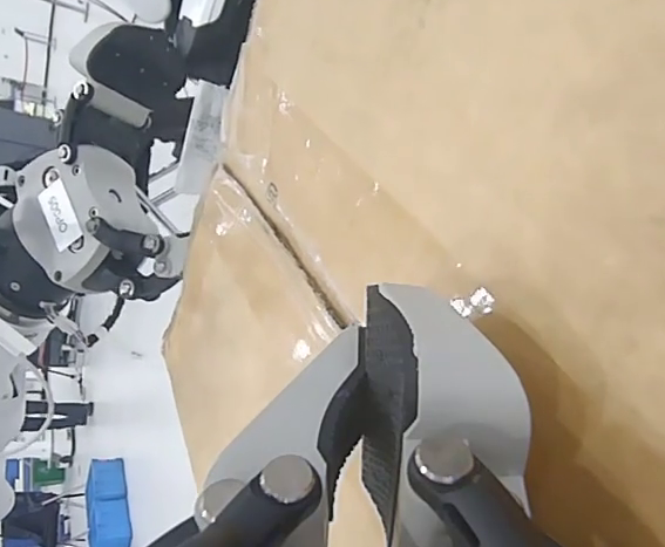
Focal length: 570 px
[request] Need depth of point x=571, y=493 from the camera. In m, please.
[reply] It's about 0.100 meters away.
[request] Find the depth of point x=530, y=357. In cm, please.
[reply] Maybe 11.2 centimeters.
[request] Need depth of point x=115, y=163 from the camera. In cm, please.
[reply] Somewhere near 32.4 centimeters.
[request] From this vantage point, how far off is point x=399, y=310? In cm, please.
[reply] 10.9 centimeters.
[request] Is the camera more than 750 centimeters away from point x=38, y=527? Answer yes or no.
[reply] No
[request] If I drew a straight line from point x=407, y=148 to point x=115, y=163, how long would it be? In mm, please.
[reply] Looks like 222 millimeters.
